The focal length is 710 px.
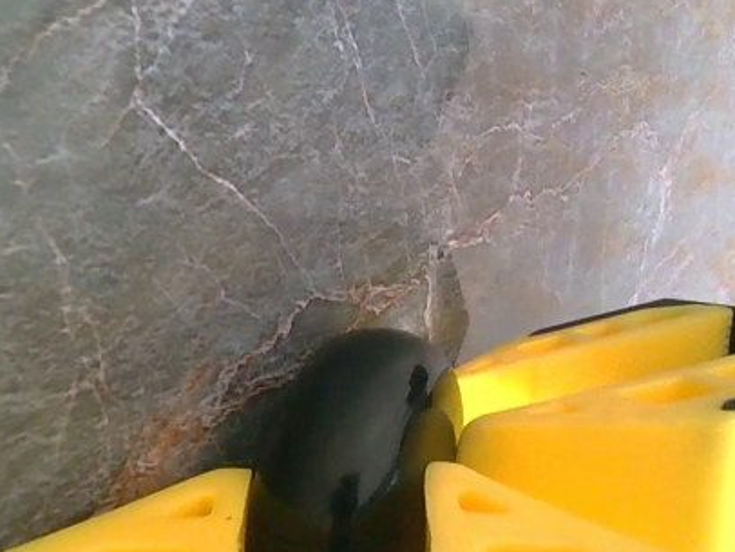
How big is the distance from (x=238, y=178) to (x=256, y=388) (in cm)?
3.1

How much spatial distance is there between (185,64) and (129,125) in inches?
0.40

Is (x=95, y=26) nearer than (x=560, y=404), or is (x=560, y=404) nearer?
(x=95, y=26)

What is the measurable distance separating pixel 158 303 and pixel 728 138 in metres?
0.303

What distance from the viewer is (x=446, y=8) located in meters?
0.119

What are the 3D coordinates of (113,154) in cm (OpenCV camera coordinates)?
(-2.7, -1.3, 7.4)

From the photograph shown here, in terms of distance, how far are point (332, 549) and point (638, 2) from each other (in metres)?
0.169

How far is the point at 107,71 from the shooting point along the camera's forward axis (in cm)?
7.2

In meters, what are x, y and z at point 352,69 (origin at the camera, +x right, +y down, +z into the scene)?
(-0.002, -0.030, 0.103)

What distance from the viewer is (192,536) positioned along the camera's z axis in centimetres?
7.3

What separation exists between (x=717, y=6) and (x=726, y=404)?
219 millimetres

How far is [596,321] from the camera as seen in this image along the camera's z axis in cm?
15.2

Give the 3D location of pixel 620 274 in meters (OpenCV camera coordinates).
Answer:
(0.079, -0.001, 0.229)

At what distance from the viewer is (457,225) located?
138mm

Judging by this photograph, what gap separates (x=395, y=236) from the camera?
0.400ft

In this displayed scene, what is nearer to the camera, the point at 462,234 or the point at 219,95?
the point at 219,95

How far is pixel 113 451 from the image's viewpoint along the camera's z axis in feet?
0.274

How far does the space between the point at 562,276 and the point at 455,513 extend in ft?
0.399

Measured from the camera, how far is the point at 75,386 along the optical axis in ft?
0.253

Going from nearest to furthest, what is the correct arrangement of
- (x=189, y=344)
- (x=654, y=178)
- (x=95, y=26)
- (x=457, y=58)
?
(x=95, y=26)
(x=189, y=344)
(x=457, y=58)
(x=654, y=178)

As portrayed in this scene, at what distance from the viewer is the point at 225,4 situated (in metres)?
0.082

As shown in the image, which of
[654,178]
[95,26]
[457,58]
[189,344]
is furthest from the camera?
[654,178]
